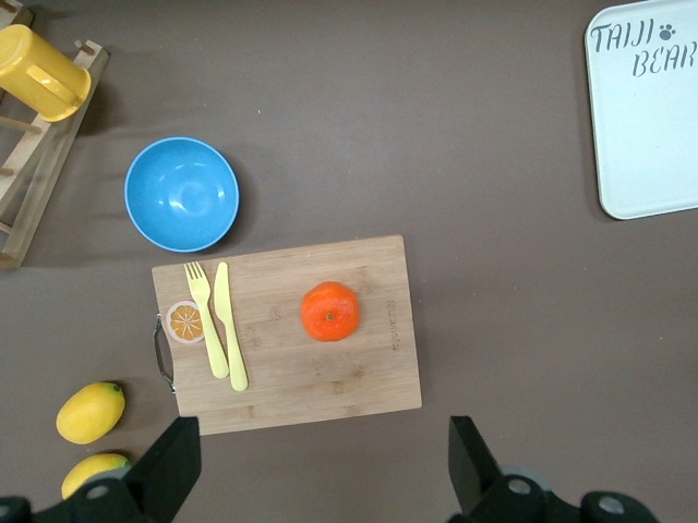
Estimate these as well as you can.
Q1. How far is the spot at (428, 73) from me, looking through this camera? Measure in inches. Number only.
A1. 21.0

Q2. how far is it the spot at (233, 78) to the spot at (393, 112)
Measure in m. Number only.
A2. 0.205

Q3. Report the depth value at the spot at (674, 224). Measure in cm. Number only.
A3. 55.9

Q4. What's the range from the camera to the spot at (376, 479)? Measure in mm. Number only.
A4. 595

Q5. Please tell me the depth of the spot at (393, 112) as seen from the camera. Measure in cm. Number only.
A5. 53.7

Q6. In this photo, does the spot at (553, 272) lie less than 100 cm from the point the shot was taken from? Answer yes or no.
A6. Yes.

